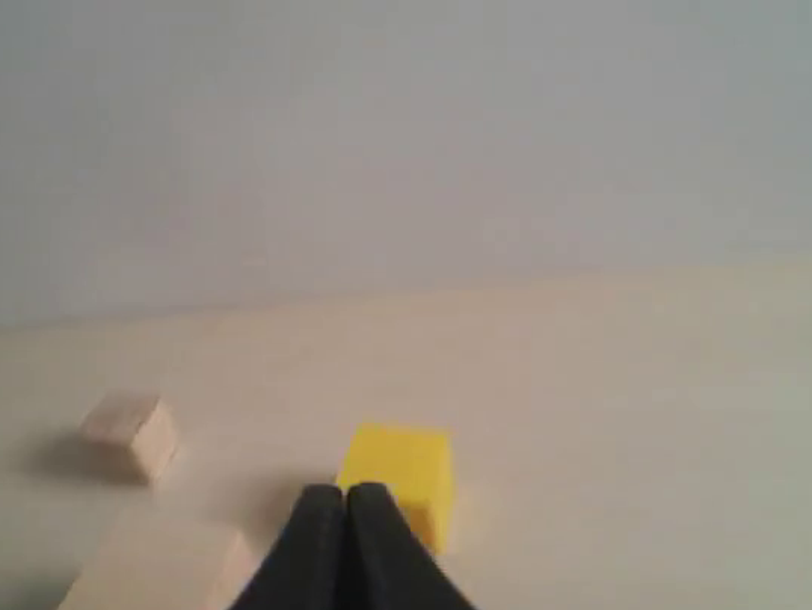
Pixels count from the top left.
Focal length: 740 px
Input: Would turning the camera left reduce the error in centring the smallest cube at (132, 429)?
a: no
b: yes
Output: b
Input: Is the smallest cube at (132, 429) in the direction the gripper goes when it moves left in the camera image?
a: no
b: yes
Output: b
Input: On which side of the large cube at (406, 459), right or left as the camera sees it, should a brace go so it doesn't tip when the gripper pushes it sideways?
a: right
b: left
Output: a
